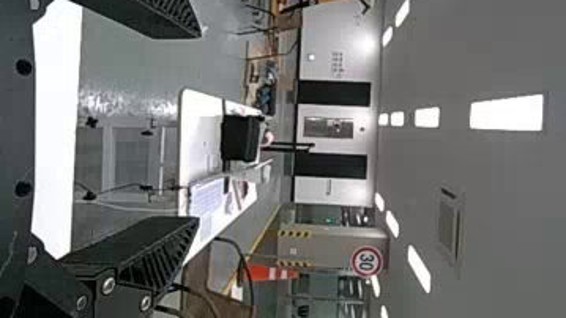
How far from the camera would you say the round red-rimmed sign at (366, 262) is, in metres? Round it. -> about 5.06 metres
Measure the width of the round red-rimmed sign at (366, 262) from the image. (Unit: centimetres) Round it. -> about 46 centimetres
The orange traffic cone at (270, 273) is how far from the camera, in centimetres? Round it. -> about 471 centimetres
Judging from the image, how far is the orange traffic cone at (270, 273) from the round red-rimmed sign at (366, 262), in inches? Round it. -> about 56 inches
